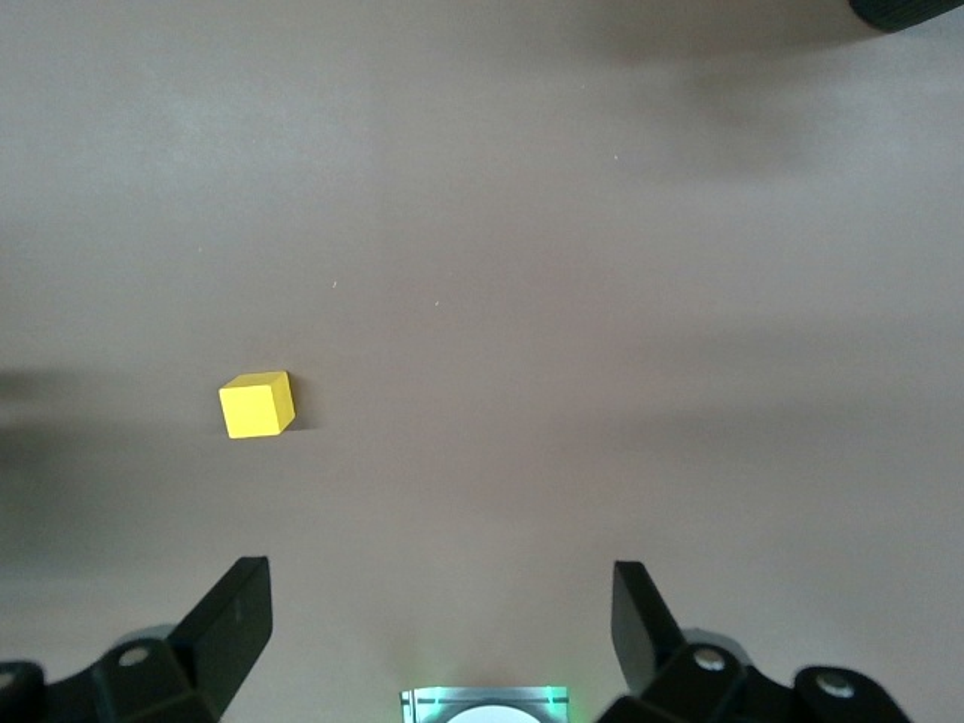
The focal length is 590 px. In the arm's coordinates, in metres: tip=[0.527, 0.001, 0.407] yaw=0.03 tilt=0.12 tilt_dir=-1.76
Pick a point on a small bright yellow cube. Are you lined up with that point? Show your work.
Small bright yellow cube: pixel (256, 399)
Spot straight below the gripper: (481, 326)
Error right in the picture ≈ -0.207 m
Error up in the picture ≈ -0.059 m
Picture right, in the arm's axes = (cos(yaw), sin(yaw)) = (cos(0.03), sin(0.03)) = (1.000, 0.030)
Picture up, in the arm's axes = (-sin(yaw), cos(yaw)) = (-0.030, 1.000)
Move = error right × picture right + error up × picture up = -0.207 × (1.000, 0.030) + (-0.059) × (-0.030, 1.000) = (-0.205, -0.065) m
Goal = tip + move = (0.527, 0.001) + (-0.205, -0.065) = (0.322, -0.064) m
Distance to move = √((-0.205)² + (-0.065)²) = 0.215 m
Lined up (within 0.02 m)? 0.215 ≥ 0.02, so no
